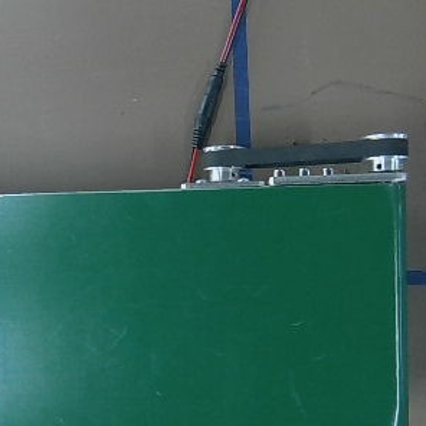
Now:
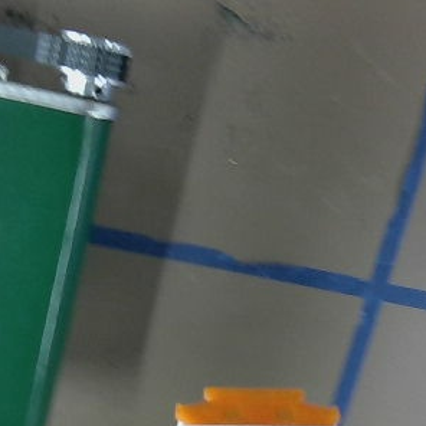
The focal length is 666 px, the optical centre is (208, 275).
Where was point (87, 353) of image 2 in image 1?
hidden
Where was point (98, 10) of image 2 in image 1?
[352, 130]
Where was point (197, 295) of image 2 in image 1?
out of view
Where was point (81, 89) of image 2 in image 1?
[384, 167]
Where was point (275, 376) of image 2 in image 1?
out of view
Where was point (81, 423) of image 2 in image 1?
out of view
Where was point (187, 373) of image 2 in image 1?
out of view
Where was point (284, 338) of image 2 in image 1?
out of view
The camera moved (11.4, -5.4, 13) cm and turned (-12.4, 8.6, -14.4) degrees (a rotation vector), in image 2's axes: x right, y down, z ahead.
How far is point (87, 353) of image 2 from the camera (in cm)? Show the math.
In image 1: hidden, so can't triangulate
Estimated depth ≈ 34.3 cm
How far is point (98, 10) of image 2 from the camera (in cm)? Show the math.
In image 1: (352, 130)
Lens distortion: small
Without the rotation = (352, 130) rotated by (12.4, -8.6, 14.4) degrees = (308, 7)
Shift in x = 308 - 98 = 210 px
Pixels from centre = 308 - 208 = 100 px
Depth = (focal length * move right - pixels from centre * move ahead) / shift = (666 * 11.4 - 100 * 13) / 210 = (7592.4 - 1300) / 210 = 6292.4 / 210 = 30.0 cm
